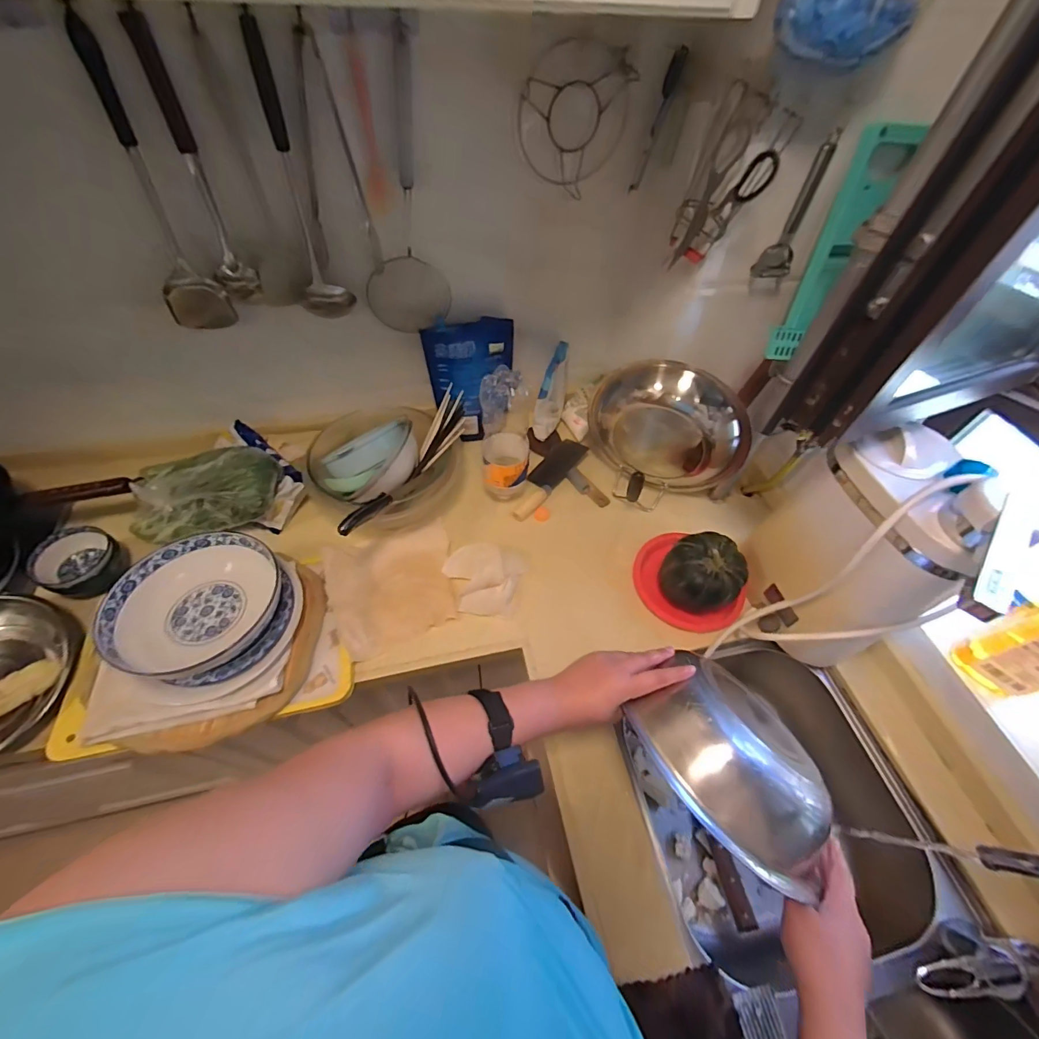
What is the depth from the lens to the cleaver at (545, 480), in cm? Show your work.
Edge pixels: (579, 442), (512, 515)
Real span across the line of sight ≈ 21.1 cm
Apparent span = √((579 − 512)² + (515 − 442)²) = 99 px
Focal length ≈ 440 px
Depth = focal length × real span ÷ apparent span = 440 × 21.1 ÷ 99 = 93.8 cm
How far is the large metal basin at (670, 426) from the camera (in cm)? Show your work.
Edge pixels: (586, 435), (752, 434)
Real span across the line of sight ≈ 32.9 cm
Apparent span = √((752 − 586)² + (435 − 434)²) = 166 px
Depth = focal length × real span ÷ apparent span = 440 × 32.9 ÷ 166 = 87.2 cm
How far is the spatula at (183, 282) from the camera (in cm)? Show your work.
Edge pixels: (61, 4), (227, 328)
Real span across the line of sight ≈ 54.8 cm
Apparent span = √((227 − 61)² + (328 − 4)²) = 364 px
Depth = focal length × real span ÷ apparent span = 440 × 54.8 ÷ 364 = 66.2 cm
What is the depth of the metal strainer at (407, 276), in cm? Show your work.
Edge pixels: (405, 14), (403, 332)
Real span across the line of sight ≈ 49.6 cm
Apparent span = √((405 − 403)² + (332 − 14)²) = 318 px
Depth = focal length × real span ÷ apparent span = 440 × 49.6 ÷ 318 = 68.6 cm
